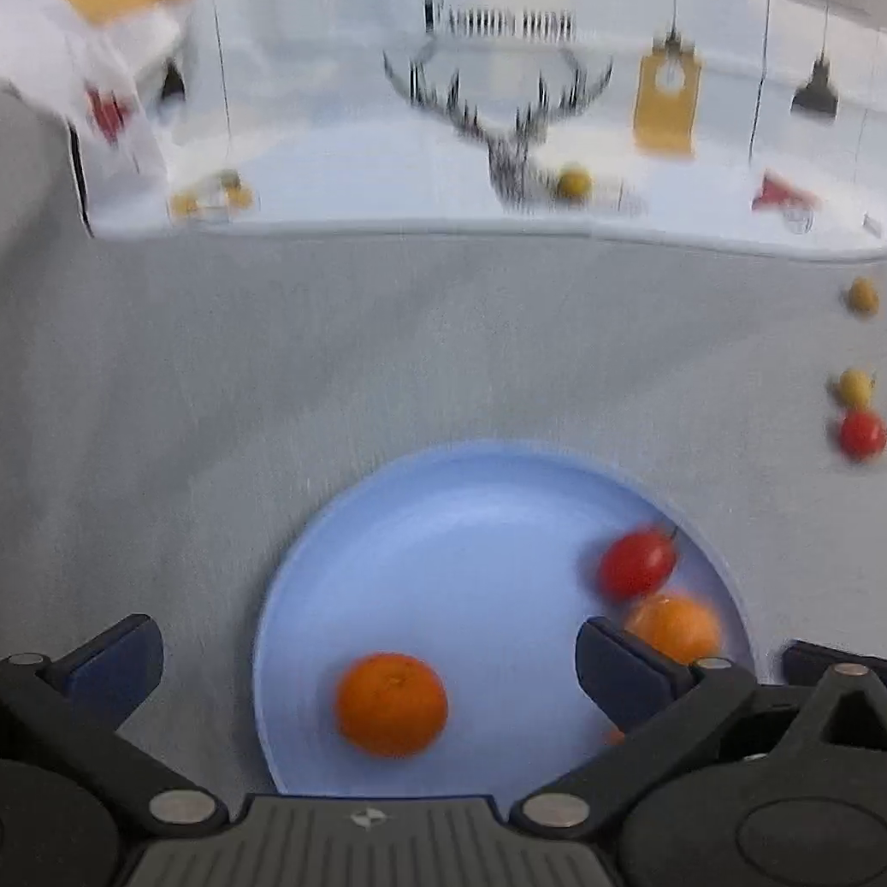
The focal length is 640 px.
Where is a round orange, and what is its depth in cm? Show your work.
Pixel: (389, 705)
Endpoints: (336, 705), (447, 705)
Span in the image = 447 - 336 = 111 px
True span: about 3.7 cm
Distance from the camera = focal length * true span / span in the image = 640 * 3.7 / 111 = 21.3 cm
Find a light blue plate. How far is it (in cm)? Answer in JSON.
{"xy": [460, 558], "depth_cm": 25.7}
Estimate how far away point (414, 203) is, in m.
0.421
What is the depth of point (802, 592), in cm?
25.2
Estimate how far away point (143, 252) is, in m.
0.372
